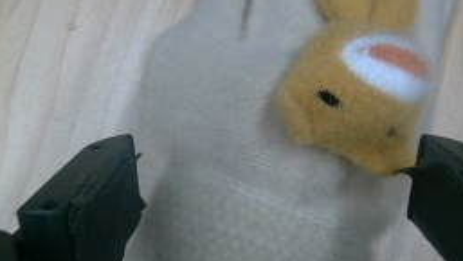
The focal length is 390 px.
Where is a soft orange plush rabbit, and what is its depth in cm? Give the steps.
Location: (354, 87)
Opposite edges: (305, 45), (429, 70)
Size in the image = √((429 − 305)² + (70 − 45)²) = 126 px
Actual size ≈ 2.9 cm
Distance = focal length × actual size ÷ size in the image = 390 × 2.9 ÷ 126 = 9.0 cm
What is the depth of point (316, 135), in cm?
10.1
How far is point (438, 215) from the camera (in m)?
0.09
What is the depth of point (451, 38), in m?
0.17
